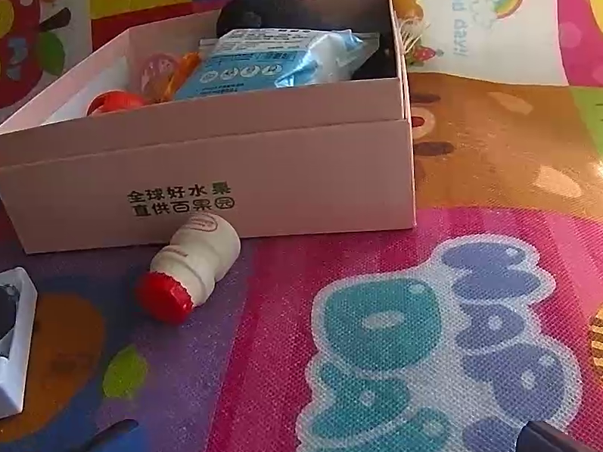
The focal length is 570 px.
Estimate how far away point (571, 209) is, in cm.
24.9
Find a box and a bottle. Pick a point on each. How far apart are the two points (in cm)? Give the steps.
Box: pixel (208, 164), depth ≈ 22.5 cm
Bottle: pixel (191, 263), depth ≈ 20.5 cm
Offset in the image plane ≈ 4.2 cm
Depth offset = 22.5 - 20.5 = 2.0 cm
Total distance = √(offset in the image plane² + depth offset²) = √(4.2² + 2.0²) = 4.7 cm
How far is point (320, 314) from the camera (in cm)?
20.7
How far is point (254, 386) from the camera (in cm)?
18.5
